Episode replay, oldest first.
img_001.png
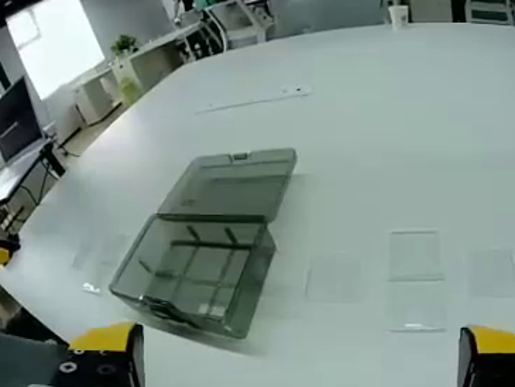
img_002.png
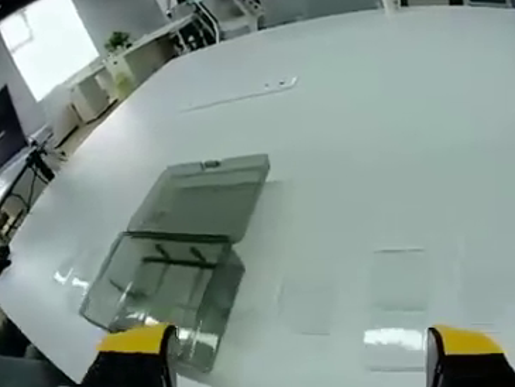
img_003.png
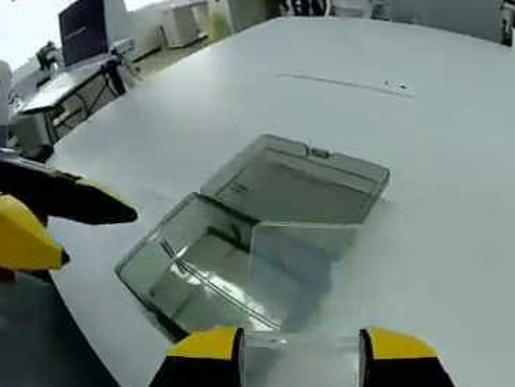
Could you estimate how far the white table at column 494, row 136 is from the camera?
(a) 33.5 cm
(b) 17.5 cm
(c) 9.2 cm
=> a
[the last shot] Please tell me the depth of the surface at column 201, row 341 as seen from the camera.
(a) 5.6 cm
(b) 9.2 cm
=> b
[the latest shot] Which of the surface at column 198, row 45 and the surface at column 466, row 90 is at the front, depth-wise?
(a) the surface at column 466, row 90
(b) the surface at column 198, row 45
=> a
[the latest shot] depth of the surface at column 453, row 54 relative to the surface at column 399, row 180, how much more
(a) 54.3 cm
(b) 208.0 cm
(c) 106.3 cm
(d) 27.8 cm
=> d
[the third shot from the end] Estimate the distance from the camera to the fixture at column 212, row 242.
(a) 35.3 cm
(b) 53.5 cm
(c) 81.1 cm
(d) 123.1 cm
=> a
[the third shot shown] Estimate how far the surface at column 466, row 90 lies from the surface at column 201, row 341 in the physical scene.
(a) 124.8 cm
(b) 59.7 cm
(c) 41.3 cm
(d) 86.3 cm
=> b
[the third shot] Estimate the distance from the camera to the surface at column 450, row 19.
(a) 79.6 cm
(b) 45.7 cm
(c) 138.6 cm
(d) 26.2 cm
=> a
